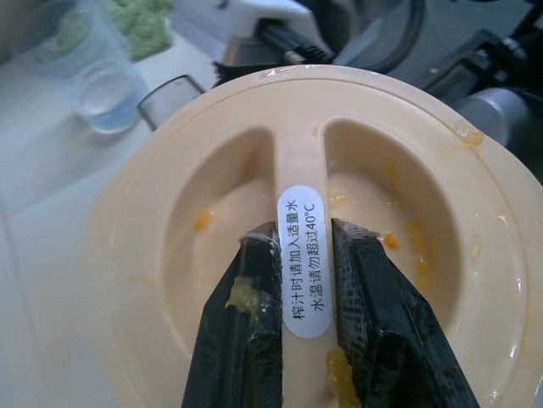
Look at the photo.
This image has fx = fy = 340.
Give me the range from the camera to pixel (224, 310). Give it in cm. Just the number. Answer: 6.5
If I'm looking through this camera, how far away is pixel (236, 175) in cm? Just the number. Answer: 12.2
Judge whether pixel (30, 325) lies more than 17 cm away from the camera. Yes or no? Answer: Yes
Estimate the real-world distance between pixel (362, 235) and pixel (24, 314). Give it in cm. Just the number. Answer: 35.2
